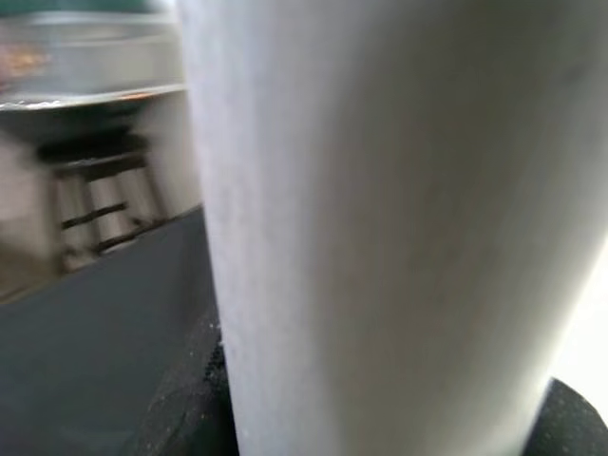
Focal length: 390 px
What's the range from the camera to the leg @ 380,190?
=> 1.7 in
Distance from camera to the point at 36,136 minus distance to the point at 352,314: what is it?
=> 30.1 in
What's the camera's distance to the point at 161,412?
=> 2.4 in
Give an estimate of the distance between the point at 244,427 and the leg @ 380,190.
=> 1.9 in
